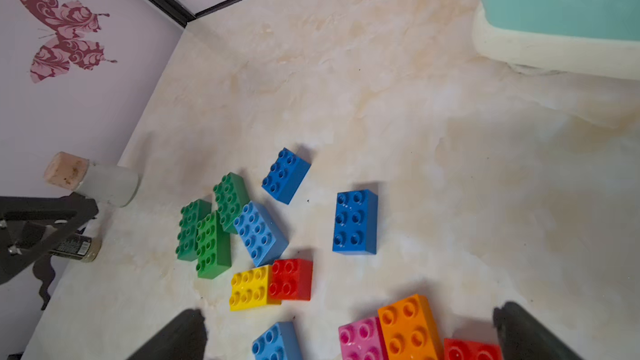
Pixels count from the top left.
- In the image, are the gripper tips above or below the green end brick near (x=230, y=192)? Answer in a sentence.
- In the image, the gripper tips are below the green end brick near (x=230, y=192).
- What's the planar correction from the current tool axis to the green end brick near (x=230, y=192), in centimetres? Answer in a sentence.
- To center the green end brick near (x=230, y=192) on the tool axis, the gripper moves 15.0 centimetres left and 11.6 centimetres down.
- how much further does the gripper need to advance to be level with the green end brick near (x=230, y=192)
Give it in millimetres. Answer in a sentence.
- The green end brick near (x=230, y=192) lies ahead of the gripper tips, along the gripper axis, by 247 millimetres.
